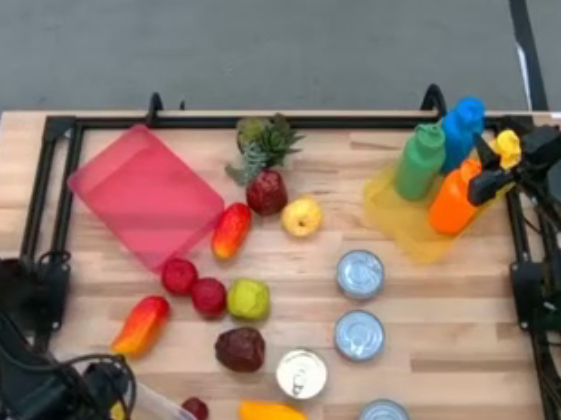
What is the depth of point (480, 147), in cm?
81.8
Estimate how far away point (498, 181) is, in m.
0.768
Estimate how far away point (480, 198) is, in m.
0.780
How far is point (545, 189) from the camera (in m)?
0.742
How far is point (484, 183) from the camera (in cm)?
76.6
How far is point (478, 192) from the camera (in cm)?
76.9
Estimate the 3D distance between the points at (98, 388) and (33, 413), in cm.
16.2
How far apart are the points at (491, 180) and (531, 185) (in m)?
0.053
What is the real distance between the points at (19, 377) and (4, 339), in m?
0.044
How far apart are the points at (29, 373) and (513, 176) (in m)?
0.653
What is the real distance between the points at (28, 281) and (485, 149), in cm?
71.1
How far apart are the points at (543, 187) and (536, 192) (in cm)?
1.7
